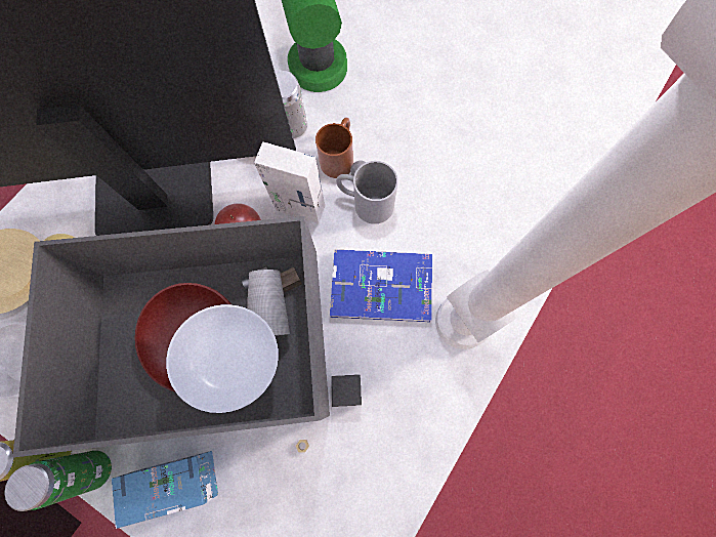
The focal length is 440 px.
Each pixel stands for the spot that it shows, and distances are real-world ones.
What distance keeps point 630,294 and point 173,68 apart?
5.853ft

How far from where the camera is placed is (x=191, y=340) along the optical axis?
695 millimetres

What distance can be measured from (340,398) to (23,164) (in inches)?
24.76

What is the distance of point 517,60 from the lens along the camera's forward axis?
0.96 meters

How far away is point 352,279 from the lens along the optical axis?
2.623ft

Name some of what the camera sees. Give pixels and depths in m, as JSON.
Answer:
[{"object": "block", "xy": [346, 390], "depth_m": 0.726}, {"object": "cup", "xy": [268, 299], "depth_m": 0.732}, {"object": "mug", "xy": [375, 188], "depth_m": 0.869}]

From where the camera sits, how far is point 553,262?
363 millimetres

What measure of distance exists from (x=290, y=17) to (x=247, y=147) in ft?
0.78

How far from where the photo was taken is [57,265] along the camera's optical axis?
0.70m

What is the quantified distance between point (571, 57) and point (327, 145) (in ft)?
1.92

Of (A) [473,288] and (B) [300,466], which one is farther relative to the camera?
(B) [300,466]

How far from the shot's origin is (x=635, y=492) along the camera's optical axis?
1.50 meters

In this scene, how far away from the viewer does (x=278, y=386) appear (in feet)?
2.51

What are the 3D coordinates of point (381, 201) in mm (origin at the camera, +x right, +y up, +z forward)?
(42, 116, 757)

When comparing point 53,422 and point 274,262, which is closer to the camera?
point 53,422

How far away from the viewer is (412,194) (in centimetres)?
86.9

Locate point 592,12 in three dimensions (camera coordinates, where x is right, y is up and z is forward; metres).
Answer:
(0.541, 0.588, 0.992)
